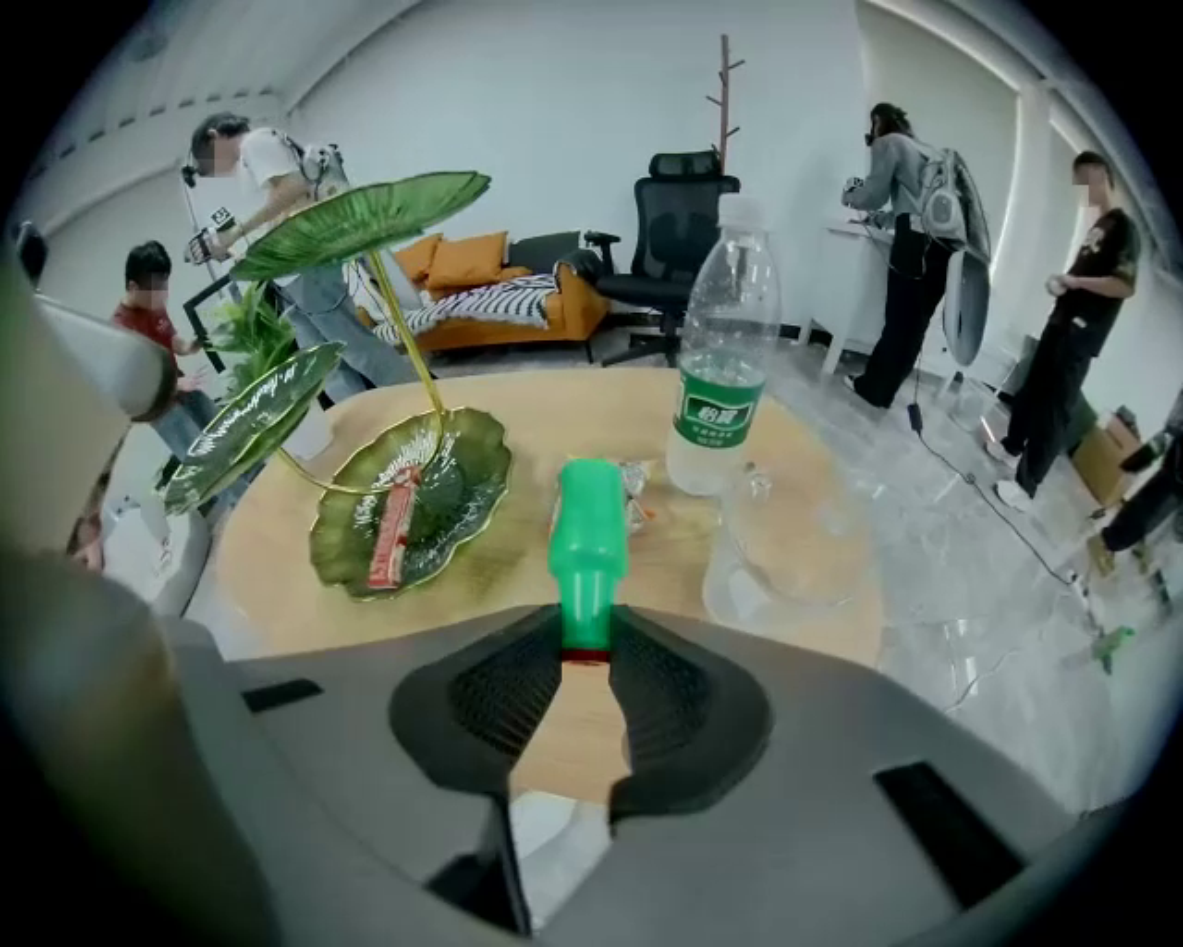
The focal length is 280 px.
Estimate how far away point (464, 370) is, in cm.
163.7
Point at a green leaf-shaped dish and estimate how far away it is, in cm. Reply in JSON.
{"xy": [446, 487], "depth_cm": 29.0}
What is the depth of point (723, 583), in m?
0.20
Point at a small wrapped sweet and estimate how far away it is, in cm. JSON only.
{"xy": [633, 494], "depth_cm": 22.7}
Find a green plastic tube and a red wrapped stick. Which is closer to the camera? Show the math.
Green plastic tube: pixel (588, 528), depth ≈ 12.0 cm
Red wrapped stick: pixel (392, 524), depth ≈ 21.2 cm
Comparison: 12.0 < 21.2
Closer to the camera: green plastic tube
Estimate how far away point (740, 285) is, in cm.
13.5
